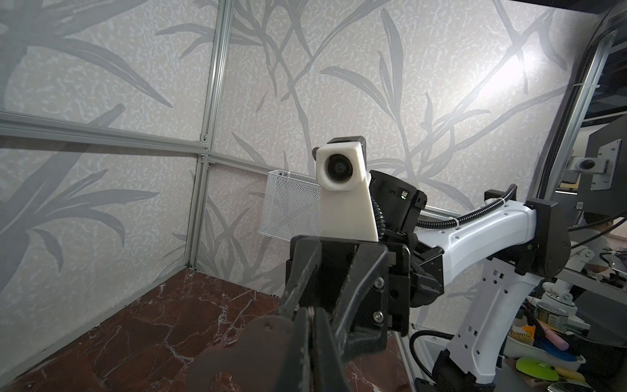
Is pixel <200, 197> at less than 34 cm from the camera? no
